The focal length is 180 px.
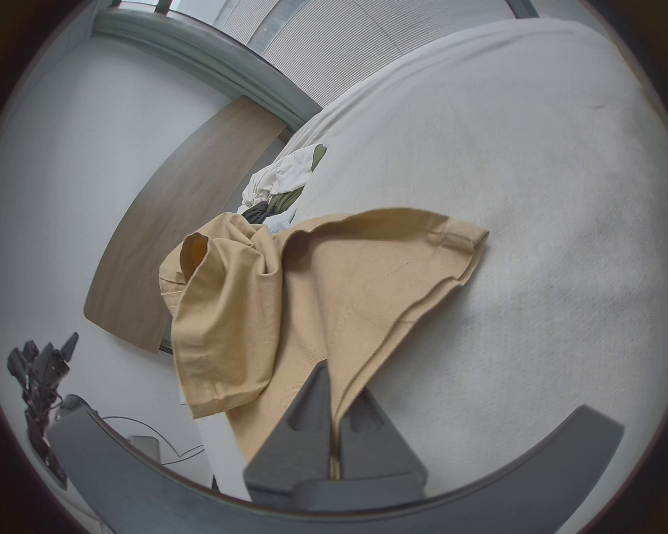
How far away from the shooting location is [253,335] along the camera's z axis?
0.122 meters

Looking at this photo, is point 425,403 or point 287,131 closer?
point 425,403

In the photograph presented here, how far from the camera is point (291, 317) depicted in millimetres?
130

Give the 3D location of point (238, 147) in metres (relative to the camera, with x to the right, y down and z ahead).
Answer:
(-0.526, -0.666, 0.820)

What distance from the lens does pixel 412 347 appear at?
0.271ft

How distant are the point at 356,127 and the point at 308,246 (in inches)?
11.24

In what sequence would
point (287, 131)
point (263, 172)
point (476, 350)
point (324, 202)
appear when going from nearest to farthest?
point (476, 350)
point (324, 202)
point (263, 172)
point (287, 131)

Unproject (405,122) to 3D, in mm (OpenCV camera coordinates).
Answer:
(88, -178, 175)

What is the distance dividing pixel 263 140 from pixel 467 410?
4.238ft

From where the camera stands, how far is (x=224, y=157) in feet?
2.535

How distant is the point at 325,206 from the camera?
21.5 centimetres

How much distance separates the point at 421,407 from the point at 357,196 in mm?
177

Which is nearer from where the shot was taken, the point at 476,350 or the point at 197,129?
the point at 476,350

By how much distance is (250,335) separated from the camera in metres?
0.122

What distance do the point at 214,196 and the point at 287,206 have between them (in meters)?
0.668

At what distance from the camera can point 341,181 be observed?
0.214 metres

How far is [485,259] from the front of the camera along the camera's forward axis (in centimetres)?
7.2

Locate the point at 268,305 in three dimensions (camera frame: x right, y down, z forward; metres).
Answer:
(-0.049, 0.028, 0.130)

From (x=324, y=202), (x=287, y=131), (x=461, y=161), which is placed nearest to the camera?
(x=461, y=161)

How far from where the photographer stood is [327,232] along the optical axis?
13.8 cm

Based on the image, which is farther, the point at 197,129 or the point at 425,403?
the point at 197,129

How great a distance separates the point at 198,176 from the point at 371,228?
0.975 m

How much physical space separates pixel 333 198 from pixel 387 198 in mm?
84
